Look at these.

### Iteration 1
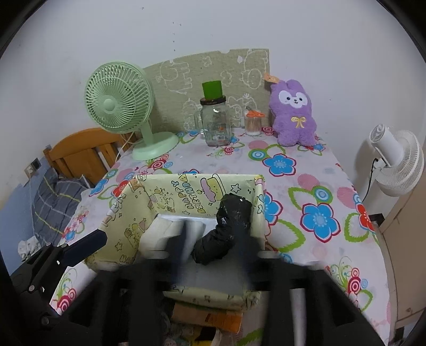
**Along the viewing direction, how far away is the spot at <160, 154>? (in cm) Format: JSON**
{"answer_cm": 49.0}

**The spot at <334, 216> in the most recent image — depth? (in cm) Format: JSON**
{"answer_cm": 23.2}

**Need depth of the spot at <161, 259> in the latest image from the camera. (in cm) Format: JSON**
{"answer_cm": 7.1}


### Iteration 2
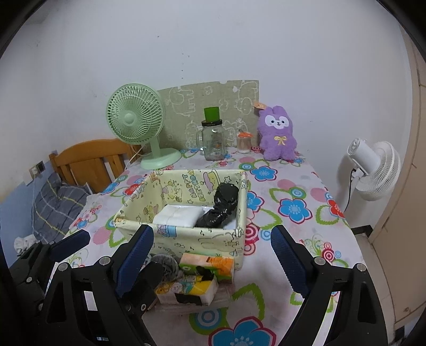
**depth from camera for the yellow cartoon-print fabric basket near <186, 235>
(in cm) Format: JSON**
{"answer_cm": 19.5}

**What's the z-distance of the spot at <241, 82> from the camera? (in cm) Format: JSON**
{"answer_cm": 54.8}

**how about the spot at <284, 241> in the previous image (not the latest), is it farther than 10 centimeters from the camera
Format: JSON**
{"answer": true}

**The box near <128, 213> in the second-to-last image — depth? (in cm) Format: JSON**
{"answer_cm": 22.1}


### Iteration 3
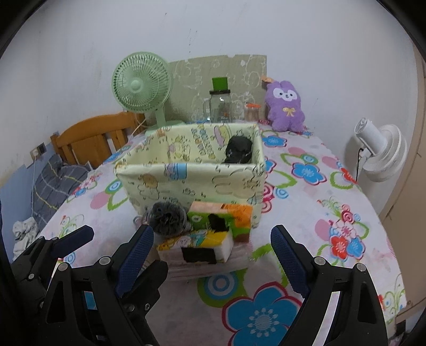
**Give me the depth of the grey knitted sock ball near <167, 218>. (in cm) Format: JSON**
{"answer_cm": 16.0}

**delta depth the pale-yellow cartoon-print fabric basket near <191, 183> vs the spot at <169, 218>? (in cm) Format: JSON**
{"answer_cm": 2.6}

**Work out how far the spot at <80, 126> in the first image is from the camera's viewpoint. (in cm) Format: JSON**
{"answer_cm": 62.0}

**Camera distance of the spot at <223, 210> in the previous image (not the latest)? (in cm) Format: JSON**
{"answer_cm": 27.9}

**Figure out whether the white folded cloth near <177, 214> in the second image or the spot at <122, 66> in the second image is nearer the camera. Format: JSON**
{"answer": "white folded cloth near <177, 214> in the second image"}

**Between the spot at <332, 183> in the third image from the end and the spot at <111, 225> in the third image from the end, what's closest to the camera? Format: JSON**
{"answer": "spot at <111, 225> in the third image from the end"}

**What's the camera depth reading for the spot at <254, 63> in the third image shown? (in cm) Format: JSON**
{"answer_cm": 50.2}

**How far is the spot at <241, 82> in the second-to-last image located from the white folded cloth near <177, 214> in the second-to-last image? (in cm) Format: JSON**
{"answer_cm": 54.1}

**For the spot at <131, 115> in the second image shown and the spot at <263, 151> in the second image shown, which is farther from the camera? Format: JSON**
{"answer": "spot at <263, 151> in the second image shown"}

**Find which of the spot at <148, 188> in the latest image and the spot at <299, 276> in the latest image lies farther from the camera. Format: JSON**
{"answer": "spot at <148, 188> in the latest image"}

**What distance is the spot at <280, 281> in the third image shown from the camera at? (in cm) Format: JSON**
{"answer_cm": 14.9}

